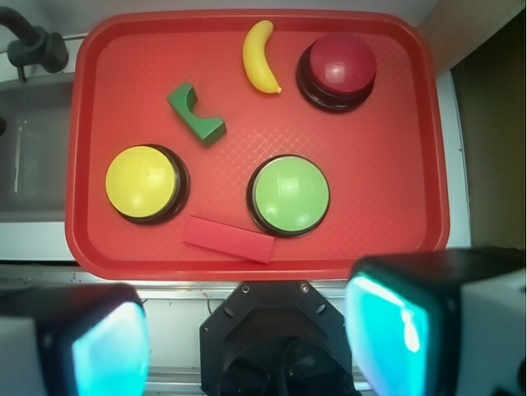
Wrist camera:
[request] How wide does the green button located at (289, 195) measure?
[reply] 3.0 in.
